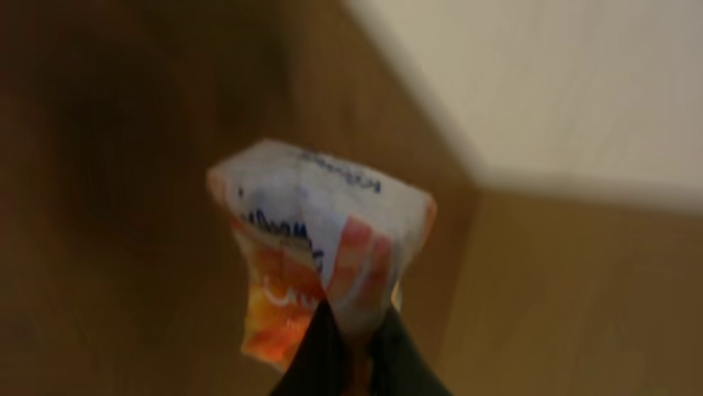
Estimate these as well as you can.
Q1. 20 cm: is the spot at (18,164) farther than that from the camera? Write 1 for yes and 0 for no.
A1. 0

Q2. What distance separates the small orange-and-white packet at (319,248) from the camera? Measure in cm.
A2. 8.0 cm

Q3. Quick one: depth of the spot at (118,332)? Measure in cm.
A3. 17.1 cm

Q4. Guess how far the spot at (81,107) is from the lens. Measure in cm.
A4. 14.3 cm

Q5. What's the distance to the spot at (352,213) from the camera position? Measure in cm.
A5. 7.9 cm

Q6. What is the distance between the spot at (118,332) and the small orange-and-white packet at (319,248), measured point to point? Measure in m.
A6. 0.150 m

